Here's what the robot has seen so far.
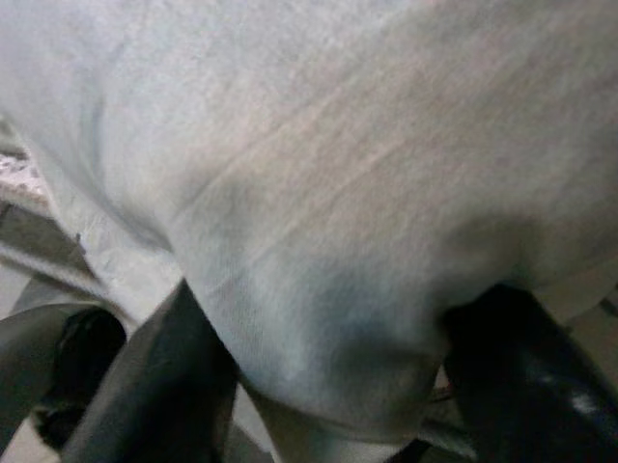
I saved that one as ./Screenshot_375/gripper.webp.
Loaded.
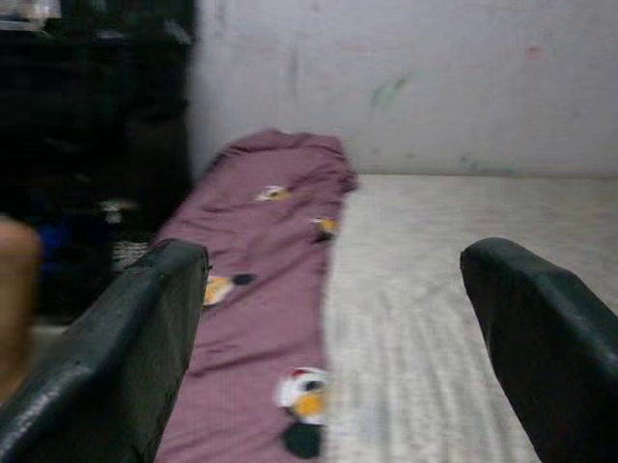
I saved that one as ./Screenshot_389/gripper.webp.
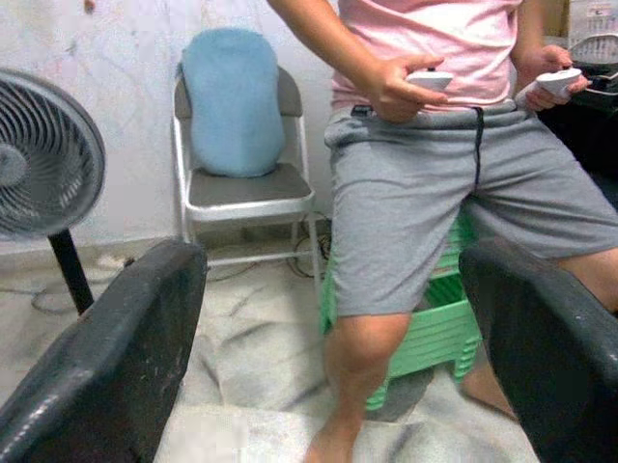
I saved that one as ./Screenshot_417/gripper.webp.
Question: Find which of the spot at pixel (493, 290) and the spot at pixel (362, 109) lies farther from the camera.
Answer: The spot at pixel (362, 109).

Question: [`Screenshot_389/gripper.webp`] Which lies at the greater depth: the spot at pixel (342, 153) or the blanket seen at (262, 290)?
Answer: The spot at pixel (342, 153).

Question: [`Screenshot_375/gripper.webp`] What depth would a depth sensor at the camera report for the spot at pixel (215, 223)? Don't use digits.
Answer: Six centimetres.

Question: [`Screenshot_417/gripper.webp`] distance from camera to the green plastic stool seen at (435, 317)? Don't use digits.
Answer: Eighty-four centimetres.

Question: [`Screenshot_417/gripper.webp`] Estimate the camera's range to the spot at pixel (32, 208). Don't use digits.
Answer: Sixty-four centimetres.

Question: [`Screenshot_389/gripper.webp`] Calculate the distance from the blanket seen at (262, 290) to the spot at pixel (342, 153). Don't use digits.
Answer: Sixty-nine centimetres.

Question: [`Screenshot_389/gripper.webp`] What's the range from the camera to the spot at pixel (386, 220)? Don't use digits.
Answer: One hundred four centimetres.

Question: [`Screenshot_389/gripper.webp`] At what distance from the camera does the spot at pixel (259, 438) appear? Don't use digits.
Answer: Forty-eight centimetres.

